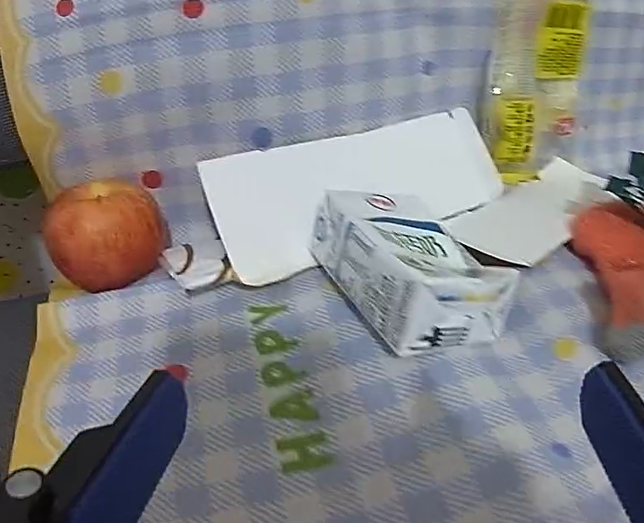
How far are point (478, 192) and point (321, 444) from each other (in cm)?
23.1

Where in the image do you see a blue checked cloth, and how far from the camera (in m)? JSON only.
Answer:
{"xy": [350, 510], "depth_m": 0.192}

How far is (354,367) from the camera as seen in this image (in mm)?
251

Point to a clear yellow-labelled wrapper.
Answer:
[541,69]

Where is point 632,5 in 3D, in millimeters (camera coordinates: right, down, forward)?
(266, -223, 356)

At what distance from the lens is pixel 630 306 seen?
23.0cm

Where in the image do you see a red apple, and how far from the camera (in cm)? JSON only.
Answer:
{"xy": [103, 236], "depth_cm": 29.9}

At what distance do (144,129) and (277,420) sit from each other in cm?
21.0

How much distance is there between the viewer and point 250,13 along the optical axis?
0.971ft

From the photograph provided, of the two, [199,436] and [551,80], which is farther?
[551,80]

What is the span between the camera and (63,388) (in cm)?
25.8

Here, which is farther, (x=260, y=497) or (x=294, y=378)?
(x=294, y=378)

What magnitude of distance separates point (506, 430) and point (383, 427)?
5.3cm

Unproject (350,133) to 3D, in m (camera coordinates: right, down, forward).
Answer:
(0.020, -0.091, 0.366)

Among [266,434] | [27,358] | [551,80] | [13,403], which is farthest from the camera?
[551,80]

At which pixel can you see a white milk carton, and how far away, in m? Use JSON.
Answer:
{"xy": [414, 277], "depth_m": 0.221}

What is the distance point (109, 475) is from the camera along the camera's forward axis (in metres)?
0.079

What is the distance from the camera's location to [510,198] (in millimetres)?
369

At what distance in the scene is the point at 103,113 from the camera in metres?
0.311

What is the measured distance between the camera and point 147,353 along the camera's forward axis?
0.907ft

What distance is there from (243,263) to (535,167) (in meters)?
0.254
